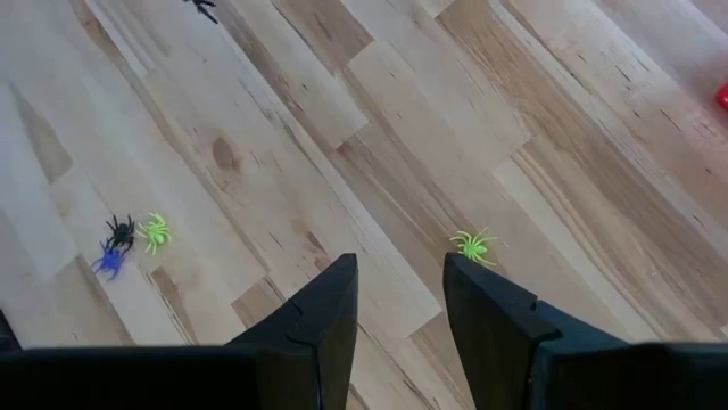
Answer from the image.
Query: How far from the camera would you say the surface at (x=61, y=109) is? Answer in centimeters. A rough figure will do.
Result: 34 cm.
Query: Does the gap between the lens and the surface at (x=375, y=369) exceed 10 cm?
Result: Yep.
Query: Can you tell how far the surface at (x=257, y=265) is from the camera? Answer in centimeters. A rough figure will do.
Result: The camera is 29 cm from the surface at (x=257, y=265).
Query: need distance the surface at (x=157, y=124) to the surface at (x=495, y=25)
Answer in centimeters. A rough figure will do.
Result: About 29 cm.
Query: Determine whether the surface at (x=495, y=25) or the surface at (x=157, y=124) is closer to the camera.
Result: The surface at (x=495, y=25) is in front.
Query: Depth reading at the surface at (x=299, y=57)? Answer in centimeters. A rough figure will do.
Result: 30 cm.
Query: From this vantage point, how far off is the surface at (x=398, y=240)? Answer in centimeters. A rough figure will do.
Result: 28 cm from the camera.
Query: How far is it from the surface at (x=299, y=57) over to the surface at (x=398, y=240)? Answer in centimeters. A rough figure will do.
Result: Approximately 17 cm.
